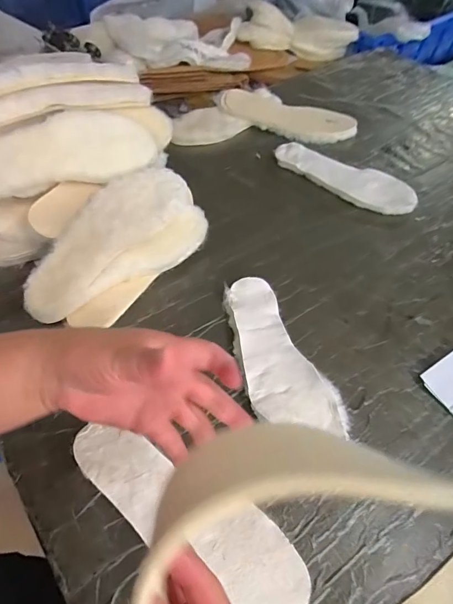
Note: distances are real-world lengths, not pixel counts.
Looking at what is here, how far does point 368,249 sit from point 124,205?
39.2cm

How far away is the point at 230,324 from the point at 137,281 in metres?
0.15

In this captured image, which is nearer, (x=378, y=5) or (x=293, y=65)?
(x=293, y=65)

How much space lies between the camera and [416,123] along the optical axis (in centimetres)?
83.9

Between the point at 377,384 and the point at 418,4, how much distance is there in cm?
138.5

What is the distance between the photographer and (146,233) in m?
0.54

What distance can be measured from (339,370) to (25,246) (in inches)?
18.88

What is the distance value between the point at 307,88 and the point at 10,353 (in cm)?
91.9

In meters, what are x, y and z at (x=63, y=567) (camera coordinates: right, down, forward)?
(-0.157, 0.256, 0.372)

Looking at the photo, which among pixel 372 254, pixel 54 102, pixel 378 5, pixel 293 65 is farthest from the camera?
pixel 378 5

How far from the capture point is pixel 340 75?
3.114 feet

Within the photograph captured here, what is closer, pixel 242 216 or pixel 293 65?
pixel 242 216

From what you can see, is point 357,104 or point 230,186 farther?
point 357,104

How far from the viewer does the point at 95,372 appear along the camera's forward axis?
0.24 m

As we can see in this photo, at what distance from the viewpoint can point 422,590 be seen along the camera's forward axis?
1.210ft

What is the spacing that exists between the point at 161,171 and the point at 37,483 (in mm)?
436

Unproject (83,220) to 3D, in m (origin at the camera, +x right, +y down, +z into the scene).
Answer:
(-0.198, -0.112, 0.533)

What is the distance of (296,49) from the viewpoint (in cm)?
100.2

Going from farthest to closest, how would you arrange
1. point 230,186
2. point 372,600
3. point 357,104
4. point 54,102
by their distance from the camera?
point 357,104 → point 230,186 → point 54,102 → point 372,600

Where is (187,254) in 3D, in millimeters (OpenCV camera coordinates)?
(-59, -71, 578)

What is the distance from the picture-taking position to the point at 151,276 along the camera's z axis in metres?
0.57

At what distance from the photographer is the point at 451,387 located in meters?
0.49

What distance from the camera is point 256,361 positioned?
49.5 centimetres
